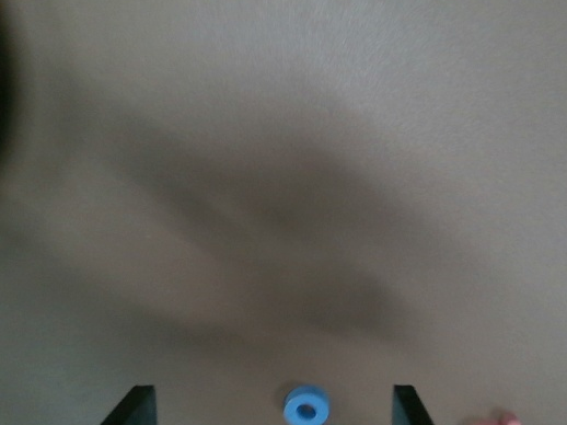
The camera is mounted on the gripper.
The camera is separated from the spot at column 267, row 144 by 0.20 m.
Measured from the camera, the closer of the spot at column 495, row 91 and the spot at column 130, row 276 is the spot at column 495, row 91.
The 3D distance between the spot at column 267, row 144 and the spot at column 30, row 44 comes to 0.11 m.
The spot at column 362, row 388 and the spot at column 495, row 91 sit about 0.16 m from each other.
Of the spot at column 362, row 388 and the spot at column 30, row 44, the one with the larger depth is the spot at column 362, row 388.
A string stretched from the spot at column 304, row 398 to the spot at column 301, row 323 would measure 0.05 m.
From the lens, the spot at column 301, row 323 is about 0.22 m away.
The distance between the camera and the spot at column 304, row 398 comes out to 0.23 m.
